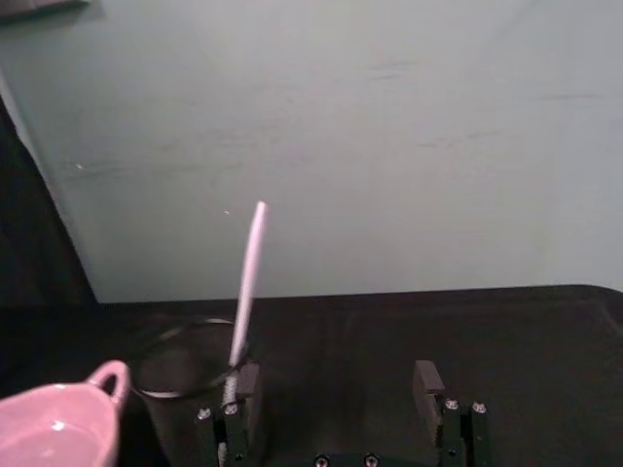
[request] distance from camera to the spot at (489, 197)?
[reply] ~75.0 cm
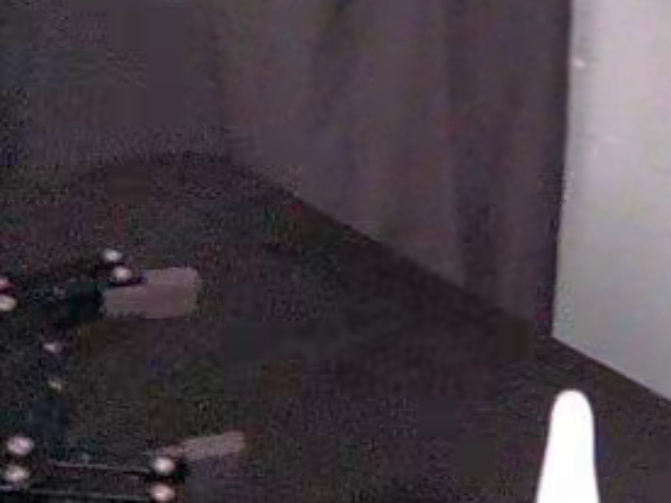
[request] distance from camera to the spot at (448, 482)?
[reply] ~45.6 cm
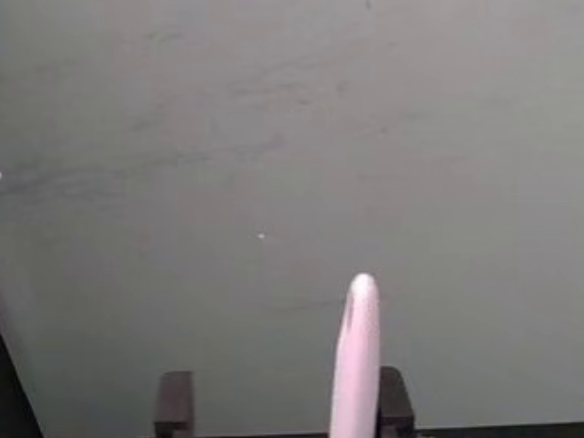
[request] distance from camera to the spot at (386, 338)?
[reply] ~78.6 cm
